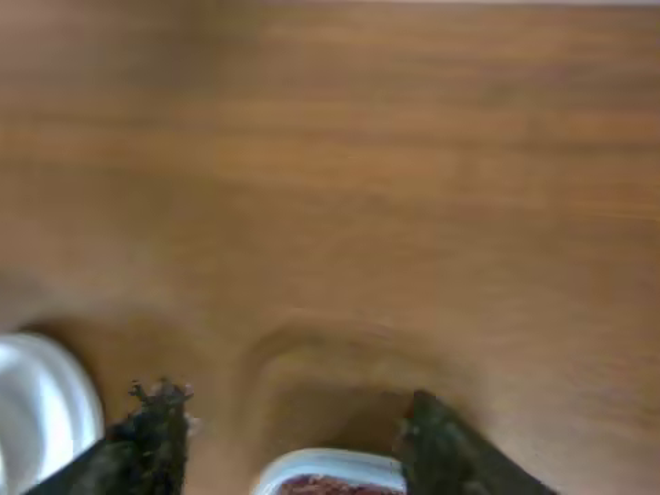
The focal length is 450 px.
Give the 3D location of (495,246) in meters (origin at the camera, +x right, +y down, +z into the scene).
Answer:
(0.114, 0.000, 0.316)

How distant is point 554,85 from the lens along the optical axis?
318mm

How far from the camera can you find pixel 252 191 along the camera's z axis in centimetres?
34.2

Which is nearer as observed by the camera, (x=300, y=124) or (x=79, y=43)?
(x=300, y=124)

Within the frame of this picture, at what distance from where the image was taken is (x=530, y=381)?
0.306 meters

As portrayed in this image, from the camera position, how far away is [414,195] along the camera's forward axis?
325 millimetres

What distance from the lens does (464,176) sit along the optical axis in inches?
12.68

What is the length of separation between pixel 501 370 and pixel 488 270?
2.68 inches

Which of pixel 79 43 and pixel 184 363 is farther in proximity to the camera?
pixel 79 43

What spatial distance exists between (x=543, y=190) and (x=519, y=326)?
0.310 ft

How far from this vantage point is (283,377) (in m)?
0.328

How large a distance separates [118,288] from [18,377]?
0.095 meters

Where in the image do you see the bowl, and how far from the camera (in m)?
[29,393], 0.310 m

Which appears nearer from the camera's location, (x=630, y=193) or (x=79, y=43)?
(x=630, y=193)

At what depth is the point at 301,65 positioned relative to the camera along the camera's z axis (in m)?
0.344

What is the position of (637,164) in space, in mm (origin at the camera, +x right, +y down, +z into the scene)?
(203, -55, 308)

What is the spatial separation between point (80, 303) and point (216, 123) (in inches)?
7.32

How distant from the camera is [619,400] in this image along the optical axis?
0.298 meters
